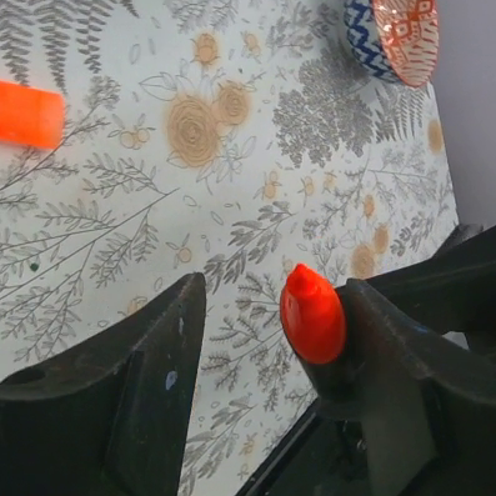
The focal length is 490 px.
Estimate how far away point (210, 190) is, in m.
0.317
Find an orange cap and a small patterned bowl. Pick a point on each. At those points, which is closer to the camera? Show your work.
Orange cap: pixel (310, 307), depth ≈ 11.9 cm
Small patterned bowl: pixel (391, 8), depth ≈ 45.5 cm
Compare the depths: 11.9 < 45.5
Closer: orange cap
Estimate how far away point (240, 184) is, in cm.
33.9
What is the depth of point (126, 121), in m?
0.272
